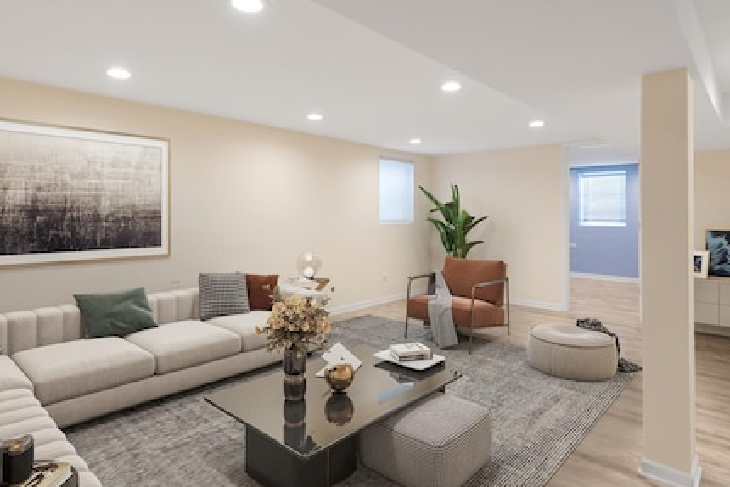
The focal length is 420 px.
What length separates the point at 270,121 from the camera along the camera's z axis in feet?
15.3

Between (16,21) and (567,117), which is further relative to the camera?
(567,117)

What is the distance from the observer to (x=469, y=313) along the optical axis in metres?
4.50

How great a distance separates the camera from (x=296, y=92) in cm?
351

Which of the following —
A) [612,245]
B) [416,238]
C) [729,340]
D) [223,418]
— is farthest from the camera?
[612,245]

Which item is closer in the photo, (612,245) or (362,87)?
(362,87)

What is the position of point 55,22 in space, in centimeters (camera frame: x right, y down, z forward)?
(-170, -122, 222)

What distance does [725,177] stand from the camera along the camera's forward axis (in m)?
4.92

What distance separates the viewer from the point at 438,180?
7.42m

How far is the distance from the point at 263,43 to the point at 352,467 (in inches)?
98.1

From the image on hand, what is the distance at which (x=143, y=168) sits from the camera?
3944mm

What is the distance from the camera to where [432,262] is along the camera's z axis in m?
7.61

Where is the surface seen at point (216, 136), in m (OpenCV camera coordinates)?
(-1.61, -1.17, 4.48)

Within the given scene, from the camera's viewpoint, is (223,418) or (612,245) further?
(612,245)

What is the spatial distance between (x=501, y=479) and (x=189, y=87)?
3.51 m

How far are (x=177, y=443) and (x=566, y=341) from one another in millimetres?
3101

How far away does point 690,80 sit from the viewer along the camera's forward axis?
2221 millimetres

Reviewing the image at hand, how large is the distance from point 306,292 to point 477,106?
2.51 metres

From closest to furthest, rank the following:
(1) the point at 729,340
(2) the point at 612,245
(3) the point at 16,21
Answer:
(3) the point at 16,21 → (1) the point at 729,340 → (2) the point at 612,245

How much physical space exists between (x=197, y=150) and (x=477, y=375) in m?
3.50

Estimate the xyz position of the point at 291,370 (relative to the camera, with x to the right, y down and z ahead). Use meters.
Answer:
(-0.42, 0.70, 2.43)

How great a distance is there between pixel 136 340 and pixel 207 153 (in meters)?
2.04

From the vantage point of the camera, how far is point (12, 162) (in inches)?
127
